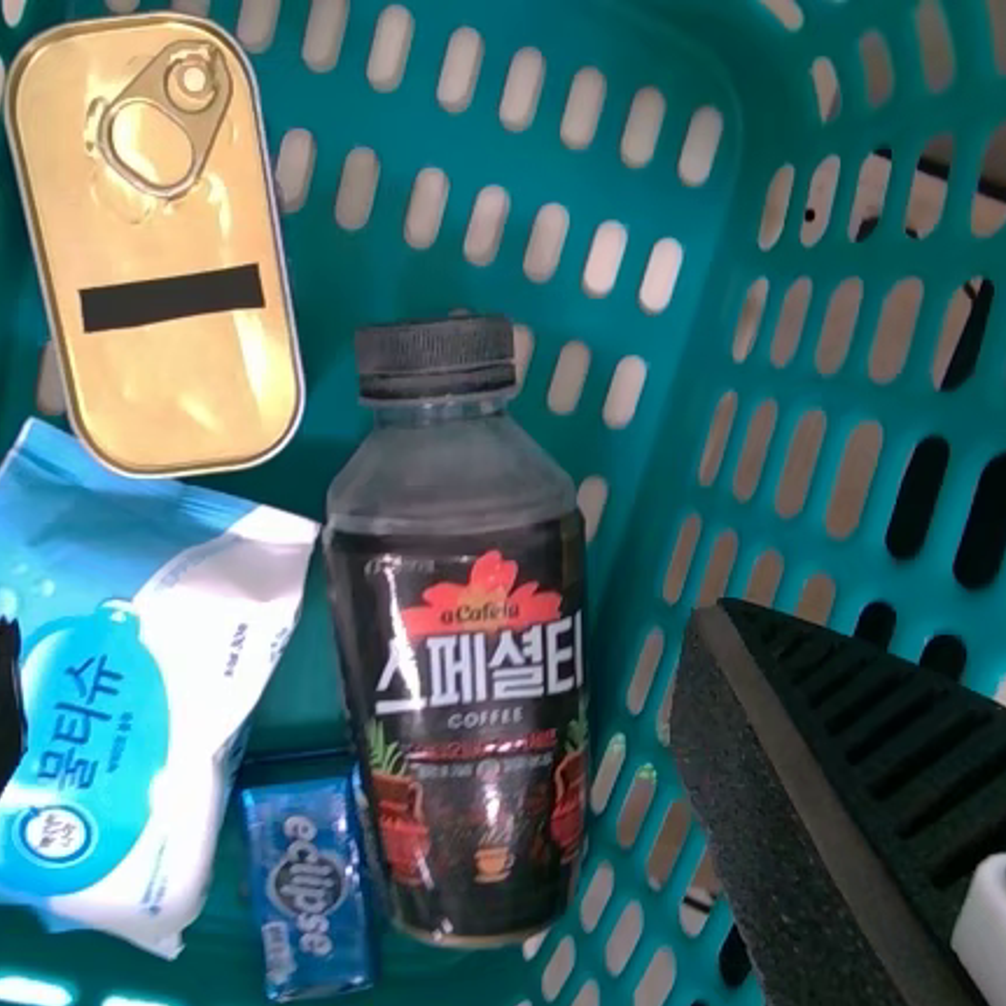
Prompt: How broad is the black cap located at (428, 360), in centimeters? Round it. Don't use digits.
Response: Two centimetres.

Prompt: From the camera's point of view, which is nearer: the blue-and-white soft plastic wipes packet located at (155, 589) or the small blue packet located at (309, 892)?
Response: The blue-and-white soft plastic wipes packet.

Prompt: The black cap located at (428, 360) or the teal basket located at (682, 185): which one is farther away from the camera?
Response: The teal basket.

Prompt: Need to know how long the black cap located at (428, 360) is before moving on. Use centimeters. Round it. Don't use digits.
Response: Four centimetres.

